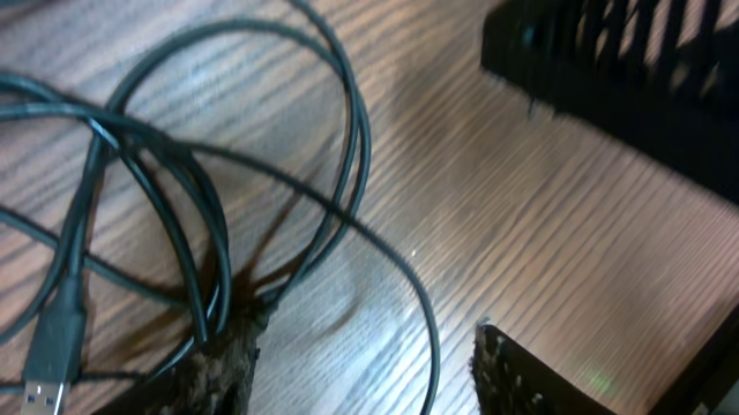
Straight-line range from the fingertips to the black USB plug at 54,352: 11.3 centimetres.
